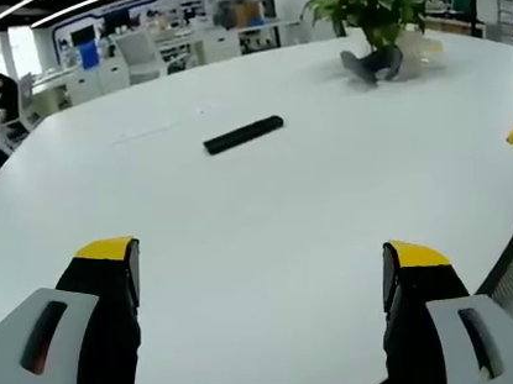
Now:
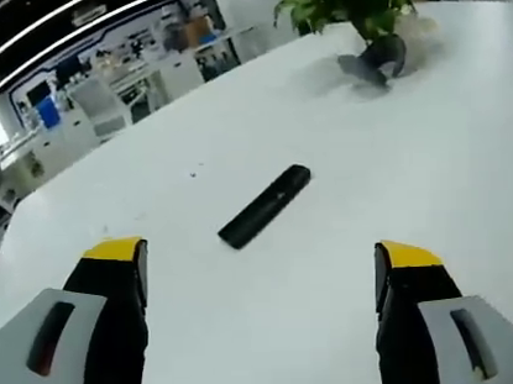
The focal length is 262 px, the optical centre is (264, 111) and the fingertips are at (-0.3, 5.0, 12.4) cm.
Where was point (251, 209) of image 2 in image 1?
[232, 134]
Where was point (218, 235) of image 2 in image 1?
[203, 143]
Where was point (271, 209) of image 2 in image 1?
[246, 136]
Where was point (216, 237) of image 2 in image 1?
[201, 145]
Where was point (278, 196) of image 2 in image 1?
[254, 130]
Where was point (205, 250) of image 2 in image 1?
[190, 153]
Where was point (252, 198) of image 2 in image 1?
[235, 128]
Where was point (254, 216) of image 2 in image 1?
[232, 138]
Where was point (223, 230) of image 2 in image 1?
[207, 141]
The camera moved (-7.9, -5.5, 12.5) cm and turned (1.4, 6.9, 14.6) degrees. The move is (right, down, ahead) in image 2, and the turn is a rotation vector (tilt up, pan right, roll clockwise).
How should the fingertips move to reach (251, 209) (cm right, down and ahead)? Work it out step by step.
Same point in image 1: (232, 134)
Lens distortion: too large to triangulate
Depth by eye ≈ 32.1 cm
Right of the camera ≈ -1.7 cm
Down from the camera ≈ 12.7 cm
From the fingertips = (right, down, depth) - fingertips = (-1.7, 12.7, 32.1) - (-0.3, 5.0, 12.4) = (-1.4, 7.7, 19.7) cm
Would the fingertips close on that exact spot? no
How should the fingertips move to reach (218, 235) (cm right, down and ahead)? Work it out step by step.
Same point in image 1: (203, 143)
Lens distortion: too large to triangulate
Depth by eye ≈ 29.7 cm
Right of the camera ≈ -5.7 cm
Down from the camera ≈ 15.5 cm
From the fingertips = (right, down, depth) - fingertips = (-5.7, 15.5, 29.7) - (-0.3, 5.0, 12.4) = (-5.4, 10.5, 17.3) cm
Would the fingertips close on that exact spot? no
